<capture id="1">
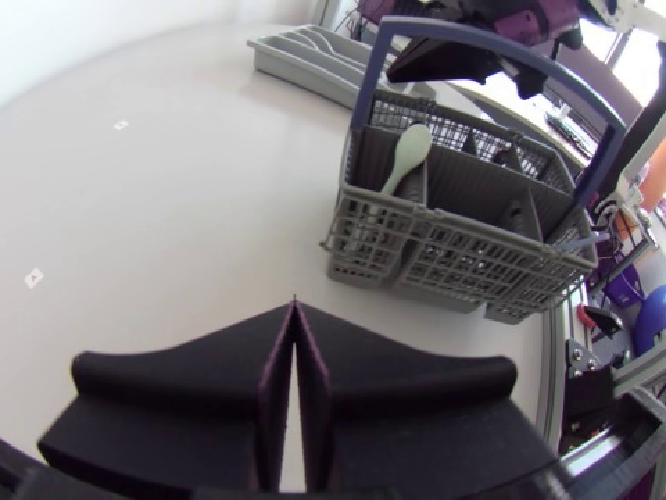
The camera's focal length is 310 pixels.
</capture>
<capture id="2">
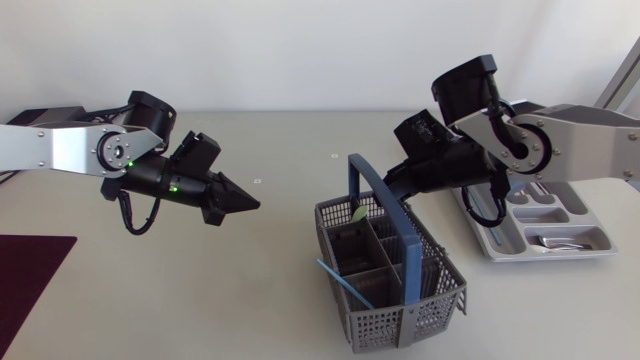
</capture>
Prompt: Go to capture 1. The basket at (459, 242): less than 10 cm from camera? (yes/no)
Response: no

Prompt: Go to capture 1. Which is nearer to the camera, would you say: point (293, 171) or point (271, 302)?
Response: Point (271, 302), by the look of it.

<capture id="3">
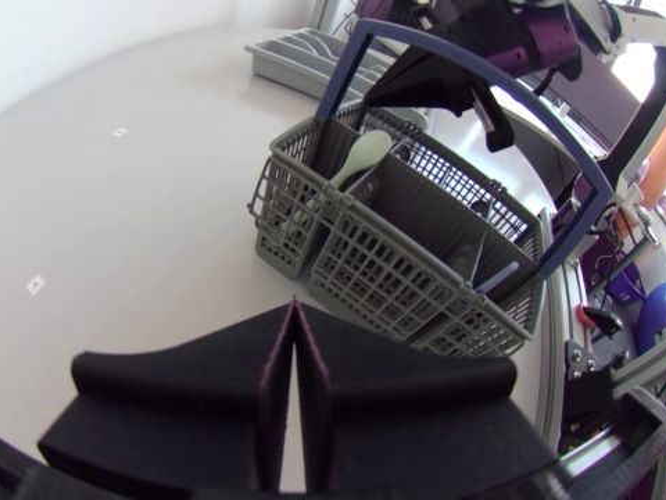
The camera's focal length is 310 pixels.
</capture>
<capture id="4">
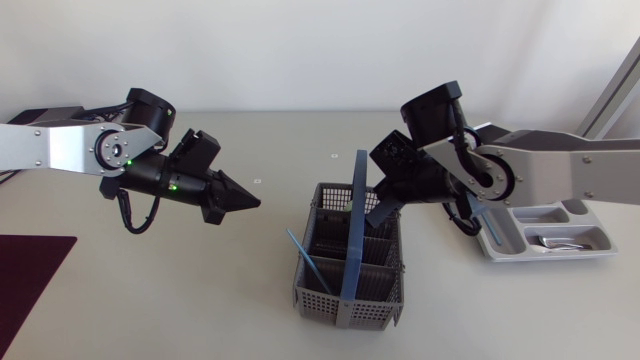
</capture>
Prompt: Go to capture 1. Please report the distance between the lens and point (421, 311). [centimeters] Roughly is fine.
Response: Around 30 cm.

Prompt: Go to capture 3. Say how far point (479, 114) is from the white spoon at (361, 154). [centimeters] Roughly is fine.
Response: Around 10 cm, point to point.

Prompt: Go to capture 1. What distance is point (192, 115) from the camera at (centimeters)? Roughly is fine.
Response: That's 37 cm.

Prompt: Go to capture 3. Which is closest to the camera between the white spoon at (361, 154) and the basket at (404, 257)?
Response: It's the basket.

